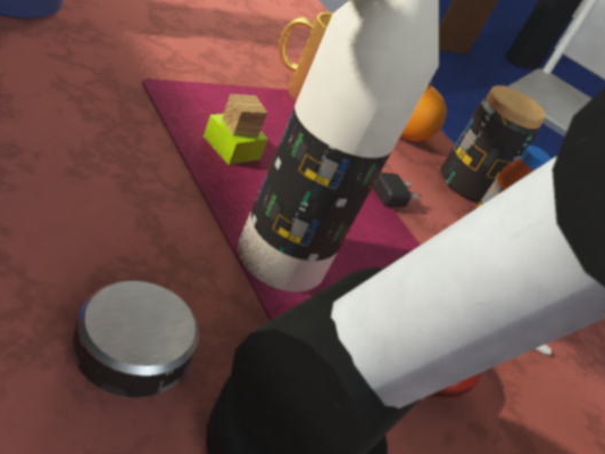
Is pixel (x=135, y=347) located more distant from the camera compared to the block at pixel (x=245, y=115)? Reply YES or NO.
NO
What's the distance from my viewpoint to pixel (x=505, y=91)?
Approximately 81.1 centimeters.
Check which of pixel (x=583, y=453) and the charger at pixel (x=394, y=190) is farther from the camera.
The charger at pixel (x=394, y=190) is the more distant one.
How far apart, point to point, are pixel (x=505, y=91) and pixel (x=135, y=347)?
Somewhere around 56.8 centimeters.
Is the distance from the camera to pixel (x=520, y=166) smaller than the distance from the camera to pixel (x=316, y=157)? Reply YES or NO.
NO
distance from camera to pixel (x=427, y=30)?
Close to 46.2 centimeters.
Give me the range from the camera to pixel (x=405, y=435).
I'd say 52.7 centimeters.
How far does the block at pixel (x=245, y=115) sit from the charger at pixel (x=394, y=190)?
That's roughly 19.2 centimeters.
